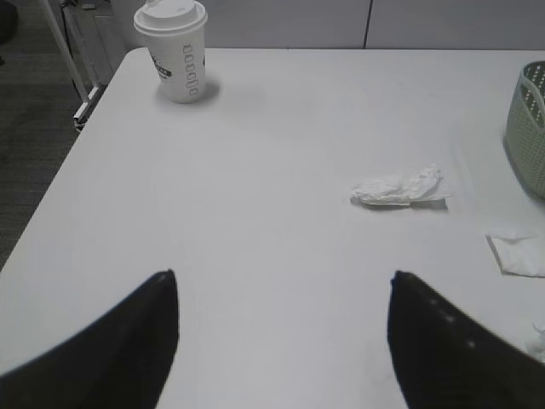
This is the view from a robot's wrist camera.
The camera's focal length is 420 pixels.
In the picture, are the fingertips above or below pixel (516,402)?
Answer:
above
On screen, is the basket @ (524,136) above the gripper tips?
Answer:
yep
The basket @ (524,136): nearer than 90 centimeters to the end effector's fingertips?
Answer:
yep
